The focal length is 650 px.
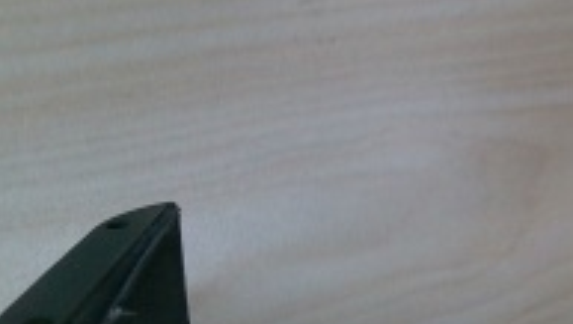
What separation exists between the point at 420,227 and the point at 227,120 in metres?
0.049

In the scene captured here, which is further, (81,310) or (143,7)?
(143,7)

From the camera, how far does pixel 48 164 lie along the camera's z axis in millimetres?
141

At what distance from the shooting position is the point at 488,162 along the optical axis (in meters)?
0.149

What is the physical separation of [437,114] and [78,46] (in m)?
0.082

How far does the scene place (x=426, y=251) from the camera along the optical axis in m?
0.141

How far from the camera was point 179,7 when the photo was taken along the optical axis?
15.3 cm

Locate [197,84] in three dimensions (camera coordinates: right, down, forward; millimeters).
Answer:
(-19, -17, 148)

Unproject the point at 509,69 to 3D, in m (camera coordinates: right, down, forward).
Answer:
(0.055, -0.023, 0.156)

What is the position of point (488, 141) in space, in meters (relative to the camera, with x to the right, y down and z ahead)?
(0.048, -0.005, 0.150)

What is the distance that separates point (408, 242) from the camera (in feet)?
0.465

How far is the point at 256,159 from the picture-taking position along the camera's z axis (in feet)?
0.474

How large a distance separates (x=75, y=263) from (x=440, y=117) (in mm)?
97

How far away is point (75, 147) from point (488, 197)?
9.2cm

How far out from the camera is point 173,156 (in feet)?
0.470

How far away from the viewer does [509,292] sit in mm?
140

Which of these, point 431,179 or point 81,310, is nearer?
point 81,310

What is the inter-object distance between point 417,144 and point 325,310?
4.4cm

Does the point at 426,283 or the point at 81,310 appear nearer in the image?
the point at 81,310

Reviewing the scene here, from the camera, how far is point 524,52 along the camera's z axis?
0.158 meters
